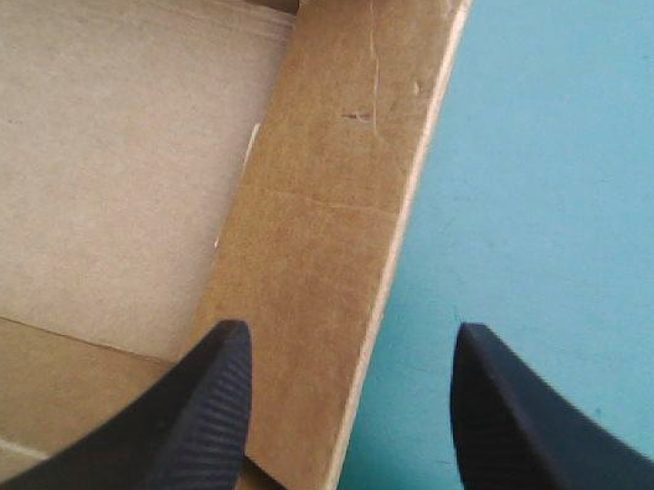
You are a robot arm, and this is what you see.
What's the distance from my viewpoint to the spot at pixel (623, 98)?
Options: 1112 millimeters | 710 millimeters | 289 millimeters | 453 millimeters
289 millimeters
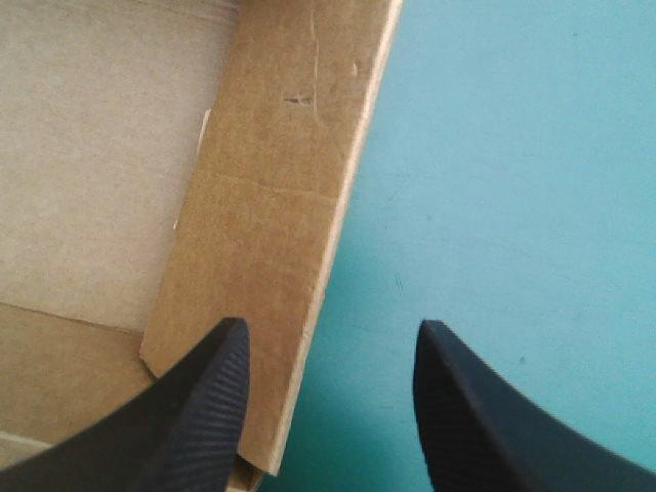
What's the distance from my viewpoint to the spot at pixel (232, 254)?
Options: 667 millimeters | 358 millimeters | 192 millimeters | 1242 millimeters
192 millimeters
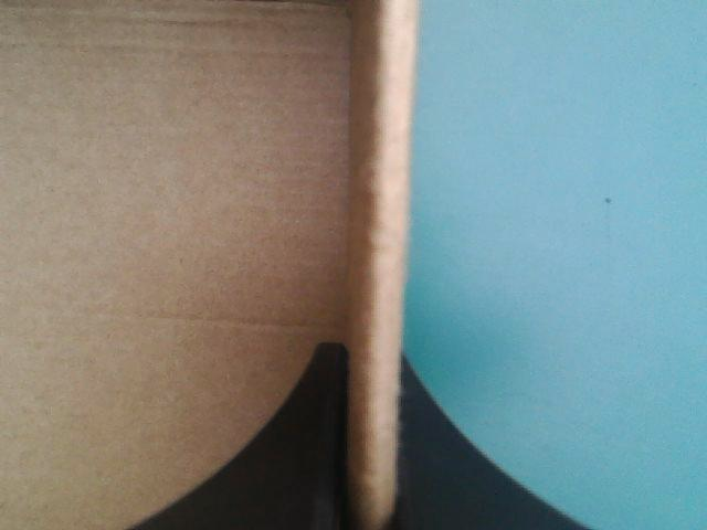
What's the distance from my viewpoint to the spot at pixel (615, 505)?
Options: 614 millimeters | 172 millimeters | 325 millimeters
172 millimeters
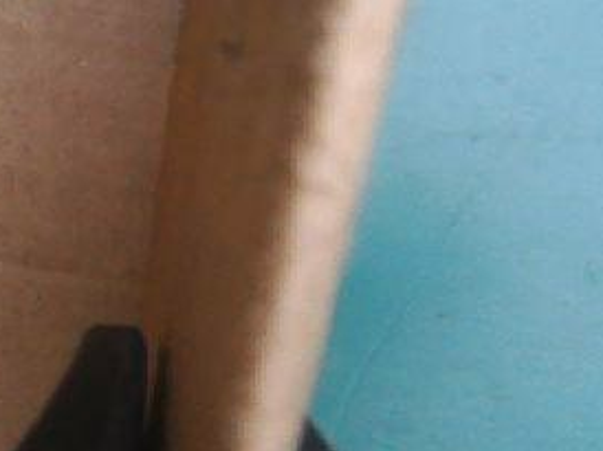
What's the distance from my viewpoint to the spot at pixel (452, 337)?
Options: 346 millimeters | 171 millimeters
171 millimeters
